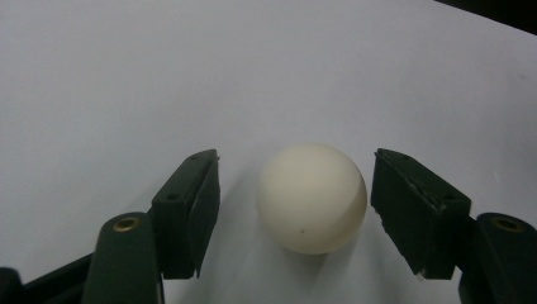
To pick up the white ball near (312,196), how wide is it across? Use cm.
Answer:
~3.7cm
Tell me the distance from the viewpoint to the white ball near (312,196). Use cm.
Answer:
~8.6cm
